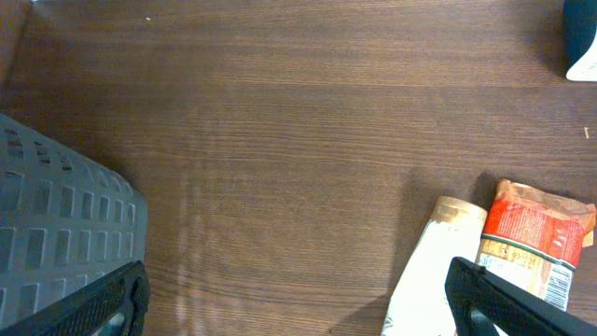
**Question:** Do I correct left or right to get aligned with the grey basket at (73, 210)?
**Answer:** left

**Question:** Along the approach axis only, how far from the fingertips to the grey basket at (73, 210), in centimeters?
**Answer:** about 13.3 centimeters

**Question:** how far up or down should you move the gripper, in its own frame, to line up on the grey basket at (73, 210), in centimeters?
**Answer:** down 6.5 centimeters

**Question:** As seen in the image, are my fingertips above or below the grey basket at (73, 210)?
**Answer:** below

